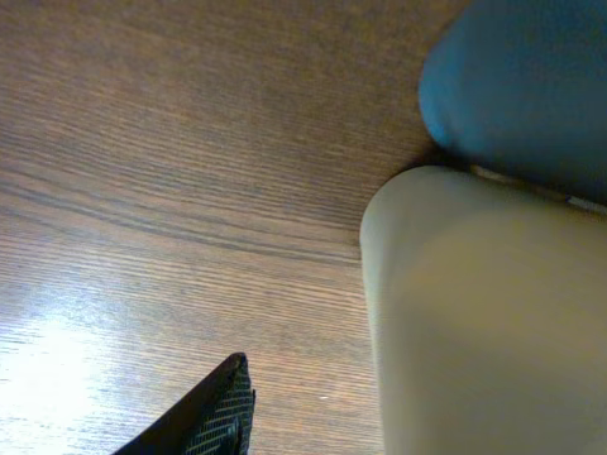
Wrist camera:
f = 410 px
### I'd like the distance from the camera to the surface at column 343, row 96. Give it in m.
0.191 meters.

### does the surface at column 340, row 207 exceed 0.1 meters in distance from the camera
yes

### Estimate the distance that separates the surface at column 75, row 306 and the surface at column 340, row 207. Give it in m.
I get 0.146 meters.

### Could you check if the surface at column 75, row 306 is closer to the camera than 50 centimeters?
yes

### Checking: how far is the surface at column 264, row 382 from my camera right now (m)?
0.233 meters from the camera.

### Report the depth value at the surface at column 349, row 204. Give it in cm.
Around 20.4 centimeters.

